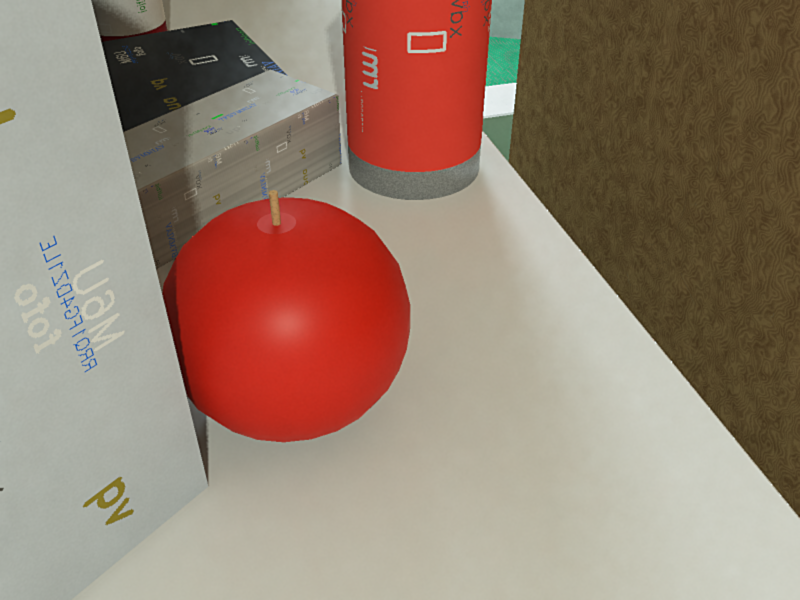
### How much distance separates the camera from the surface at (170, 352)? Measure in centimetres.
approx. 20.4 cm

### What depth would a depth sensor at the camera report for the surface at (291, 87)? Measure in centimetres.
approx. 37.7 cm

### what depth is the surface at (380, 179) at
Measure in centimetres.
approx. 36.8 cm

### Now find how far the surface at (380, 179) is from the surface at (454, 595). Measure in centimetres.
approx. 20.7 cm

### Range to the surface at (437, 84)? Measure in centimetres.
approx. 33.5 cm

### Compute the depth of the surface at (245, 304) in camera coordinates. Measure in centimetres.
approx. 21.1 cm

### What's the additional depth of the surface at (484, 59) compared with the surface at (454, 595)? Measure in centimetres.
approx. 13.4 cm

